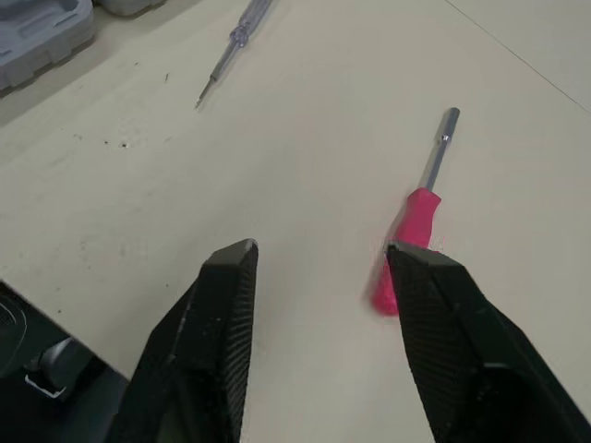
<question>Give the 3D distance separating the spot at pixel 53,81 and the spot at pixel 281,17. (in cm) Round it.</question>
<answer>16</answer>
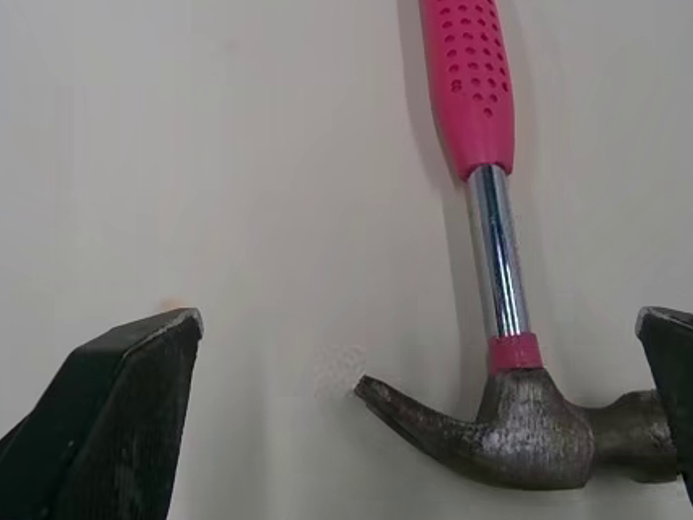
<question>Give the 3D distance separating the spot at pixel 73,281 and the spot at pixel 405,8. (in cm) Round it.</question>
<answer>12</answer>
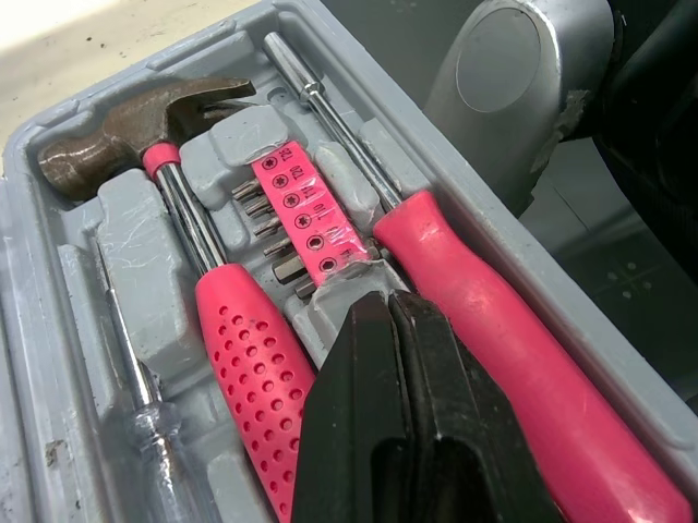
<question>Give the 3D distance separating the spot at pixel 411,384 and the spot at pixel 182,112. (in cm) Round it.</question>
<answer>12</answer>
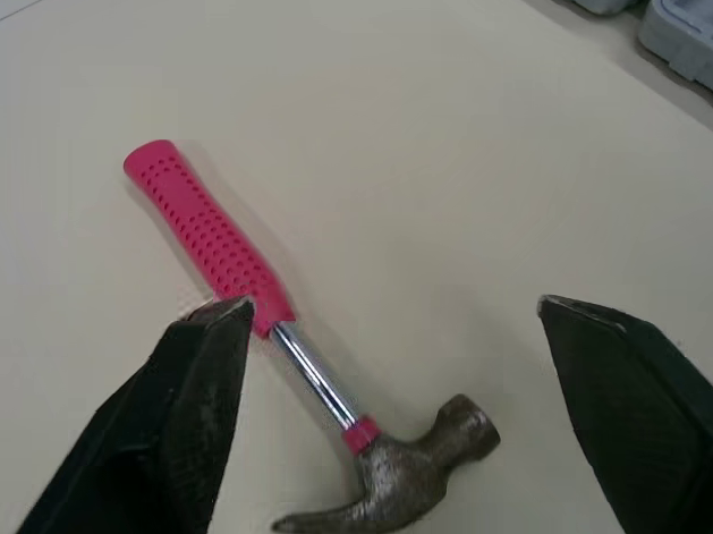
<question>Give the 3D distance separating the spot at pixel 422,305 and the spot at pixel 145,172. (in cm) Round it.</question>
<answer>12</answer>
